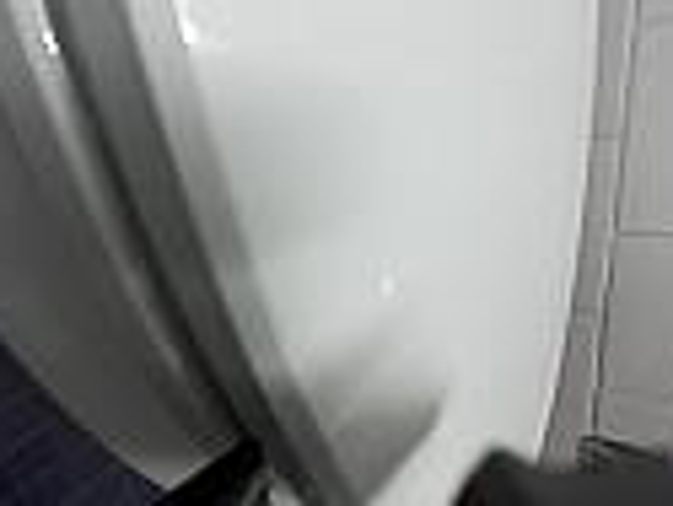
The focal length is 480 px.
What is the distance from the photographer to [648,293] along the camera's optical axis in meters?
0.419

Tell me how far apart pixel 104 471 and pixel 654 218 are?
66.3cm

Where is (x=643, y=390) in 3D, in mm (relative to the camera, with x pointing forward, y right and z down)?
(449, 288, 129)

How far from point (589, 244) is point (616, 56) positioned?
15.6 centimetres

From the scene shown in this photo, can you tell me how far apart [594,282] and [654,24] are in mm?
212

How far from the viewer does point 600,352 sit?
0.462 m

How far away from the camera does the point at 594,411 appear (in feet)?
1.583

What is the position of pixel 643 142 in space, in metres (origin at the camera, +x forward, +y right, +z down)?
(0.386, 0.244, -0.088)

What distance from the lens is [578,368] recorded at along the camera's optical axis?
0.478 meters

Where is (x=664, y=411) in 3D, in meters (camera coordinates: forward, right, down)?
(0.444, 0.305, 0.148)

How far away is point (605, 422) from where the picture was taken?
479 mm

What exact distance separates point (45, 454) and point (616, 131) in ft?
2.180

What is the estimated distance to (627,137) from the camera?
15.36 inches

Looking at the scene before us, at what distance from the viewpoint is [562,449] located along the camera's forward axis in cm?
51.8

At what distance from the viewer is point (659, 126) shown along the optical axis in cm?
37.7

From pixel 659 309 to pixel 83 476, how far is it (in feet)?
2.136

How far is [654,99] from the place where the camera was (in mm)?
373
